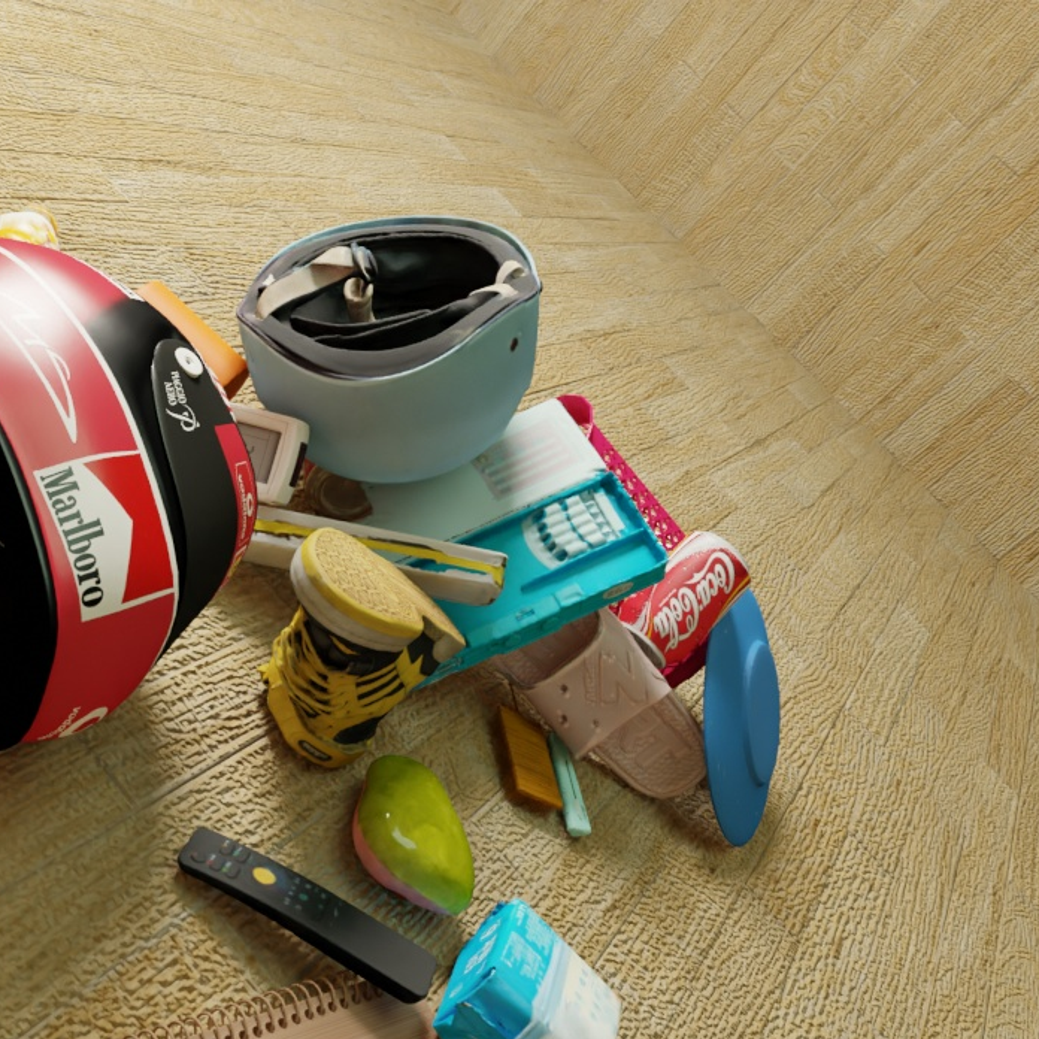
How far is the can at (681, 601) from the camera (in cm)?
108.7
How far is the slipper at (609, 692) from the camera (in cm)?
105.6
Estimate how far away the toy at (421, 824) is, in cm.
85.1
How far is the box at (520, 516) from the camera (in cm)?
102.3
